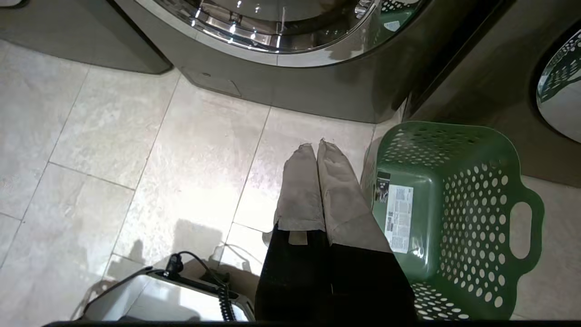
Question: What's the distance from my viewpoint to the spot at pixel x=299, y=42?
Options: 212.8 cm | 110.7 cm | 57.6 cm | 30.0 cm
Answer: 57.6 cm

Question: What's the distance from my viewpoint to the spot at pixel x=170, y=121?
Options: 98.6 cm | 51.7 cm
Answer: 98.6 cm

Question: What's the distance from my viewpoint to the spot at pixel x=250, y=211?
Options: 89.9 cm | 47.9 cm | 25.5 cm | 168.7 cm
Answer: 89.9 cm

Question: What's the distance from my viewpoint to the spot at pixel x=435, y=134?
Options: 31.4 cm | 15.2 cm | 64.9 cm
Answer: 64.9 cm

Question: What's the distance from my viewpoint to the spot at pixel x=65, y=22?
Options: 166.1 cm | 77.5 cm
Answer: 77.5 cm

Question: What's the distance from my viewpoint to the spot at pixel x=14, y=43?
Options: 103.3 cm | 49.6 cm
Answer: 103.3 cm

